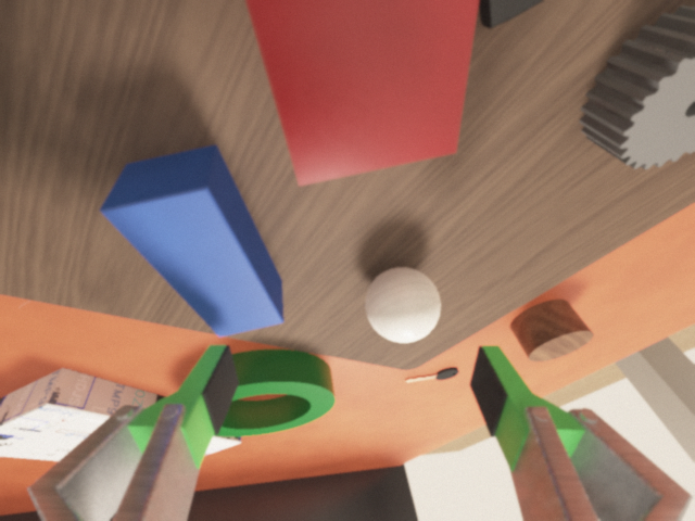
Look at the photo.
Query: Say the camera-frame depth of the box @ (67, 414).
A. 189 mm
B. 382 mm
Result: A
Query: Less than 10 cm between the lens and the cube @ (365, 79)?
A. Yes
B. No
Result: A
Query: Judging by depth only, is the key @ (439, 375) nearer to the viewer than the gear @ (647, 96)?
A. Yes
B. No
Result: B
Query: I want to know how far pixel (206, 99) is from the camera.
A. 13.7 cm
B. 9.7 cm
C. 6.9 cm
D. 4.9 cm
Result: B
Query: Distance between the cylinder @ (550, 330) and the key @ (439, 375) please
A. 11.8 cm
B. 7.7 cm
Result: A
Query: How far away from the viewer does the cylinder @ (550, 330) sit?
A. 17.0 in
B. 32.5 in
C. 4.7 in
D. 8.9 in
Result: D
